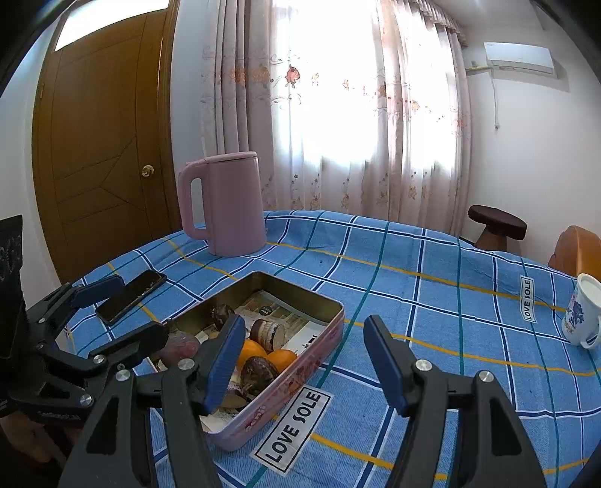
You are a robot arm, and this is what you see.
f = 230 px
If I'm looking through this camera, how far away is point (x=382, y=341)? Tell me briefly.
That's 9.0 centimeters.
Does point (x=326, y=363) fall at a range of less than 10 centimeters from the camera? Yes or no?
no
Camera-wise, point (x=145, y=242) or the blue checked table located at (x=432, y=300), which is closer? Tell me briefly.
The blue checked table located at (x=432, y=300) is closest.
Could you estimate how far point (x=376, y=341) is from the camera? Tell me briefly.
About 9.4 centimeters.
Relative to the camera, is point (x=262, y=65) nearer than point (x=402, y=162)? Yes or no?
yes
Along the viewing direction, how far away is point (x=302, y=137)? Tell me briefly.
Depth: 104.8 centimeters.
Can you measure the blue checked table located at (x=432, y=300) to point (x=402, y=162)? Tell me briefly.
Just about 139.9 centimeters.
